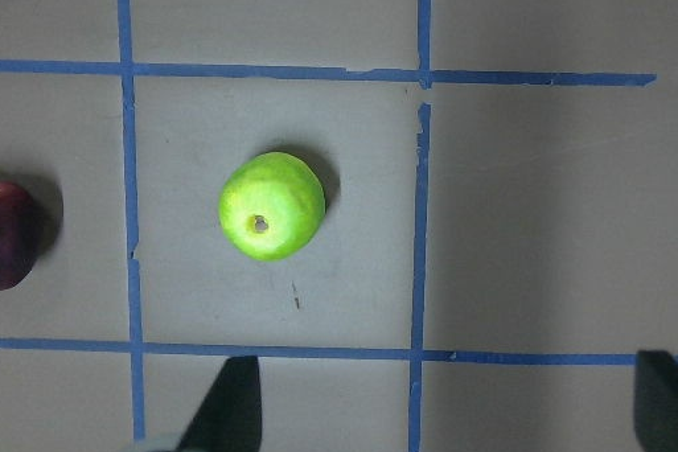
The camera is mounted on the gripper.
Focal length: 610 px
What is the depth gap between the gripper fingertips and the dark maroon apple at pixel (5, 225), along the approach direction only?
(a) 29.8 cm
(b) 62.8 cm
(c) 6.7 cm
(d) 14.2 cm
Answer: a
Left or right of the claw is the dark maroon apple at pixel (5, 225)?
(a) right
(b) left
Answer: b
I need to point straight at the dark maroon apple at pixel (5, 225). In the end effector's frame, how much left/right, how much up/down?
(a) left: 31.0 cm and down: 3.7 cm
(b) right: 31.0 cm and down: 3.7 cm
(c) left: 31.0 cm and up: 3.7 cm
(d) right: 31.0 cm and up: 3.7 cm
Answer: a
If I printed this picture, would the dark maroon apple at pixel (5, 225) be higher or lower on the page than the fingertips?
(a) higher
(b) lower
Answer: a
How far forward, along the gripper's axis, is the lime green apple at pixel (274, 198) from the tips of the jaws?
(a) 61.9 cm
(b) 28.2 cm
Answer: b
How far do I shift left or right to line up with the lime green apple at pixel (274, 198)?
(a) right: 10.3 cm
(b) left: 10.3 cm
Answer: b
